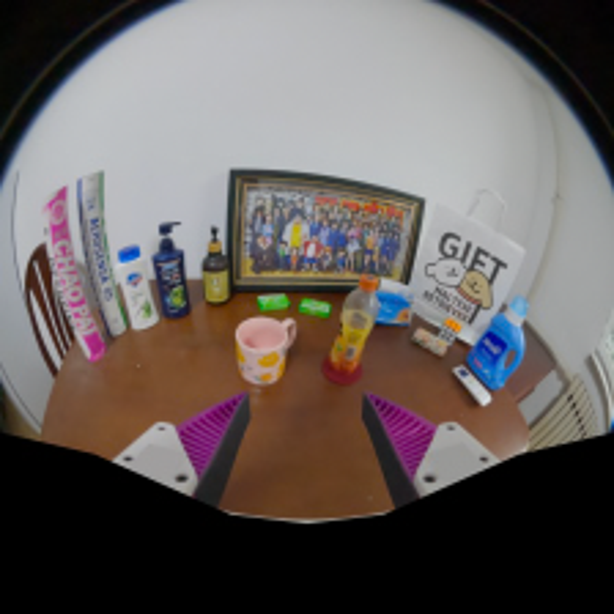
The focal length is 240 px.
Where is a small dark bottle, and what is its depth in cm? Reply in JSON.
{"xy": [215, 278], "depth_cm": 56.7}
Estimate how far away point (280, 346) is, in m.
0.404
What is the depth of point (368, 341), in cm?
59.2
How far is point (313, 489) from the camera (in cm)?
27.8
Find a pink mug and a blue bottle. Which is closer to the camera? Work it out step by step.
Pink mug: pixel (259, 368), depth ≈ 40.8 cm
Blue bottle: pixel (486, 360), depth ≈ 48.5 cm
Depths: 40.8 < 48.5
Closer to the camera: pink mug
